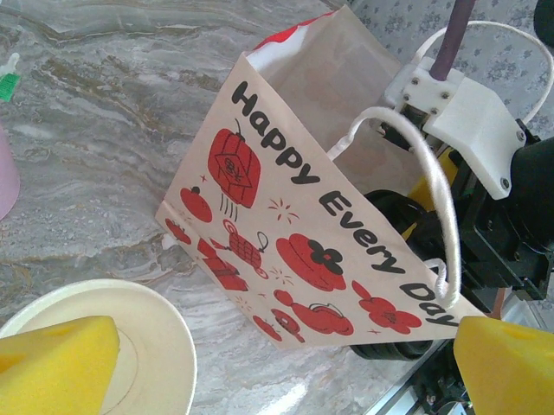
How much is the distance from pixel [338, 96] to pixel [157, 297]? In inches, please.
Estimated: 8.1 inches.
Depth-wise, which is further back, pixel [157, 297] or pixel [338, 96]?
Pixel [338, 96] sits farther back.
For this image, determine the depth of pixel [249, 225]. In inches, please.
Depth: 10.2 inches.
Could you estimate how far pixel [319, 88] is from the camera? In inches, please.
Roughly 11.0 inches.
